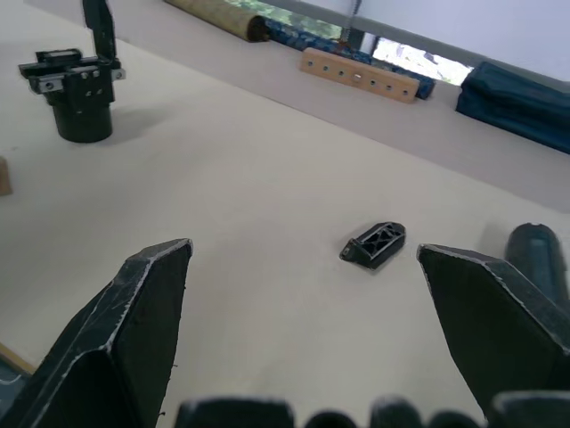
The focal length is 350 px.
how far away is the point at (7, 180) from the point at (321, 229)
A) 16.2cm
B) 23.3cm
B) 23.3cm
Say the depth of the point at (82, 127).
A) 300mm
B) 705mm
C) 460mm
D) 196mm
A) 300mm
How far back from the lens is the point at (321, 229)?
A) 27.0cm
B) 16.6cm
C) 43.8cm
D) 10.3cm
A) 27.0cm
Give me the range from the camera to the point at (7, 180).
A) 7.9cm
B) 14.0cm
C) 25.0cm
C) 25.0cm
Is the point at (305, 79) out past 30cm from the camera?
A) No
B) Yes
B) Yes
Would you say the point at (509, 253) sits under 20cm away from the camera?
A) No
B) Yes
A) No
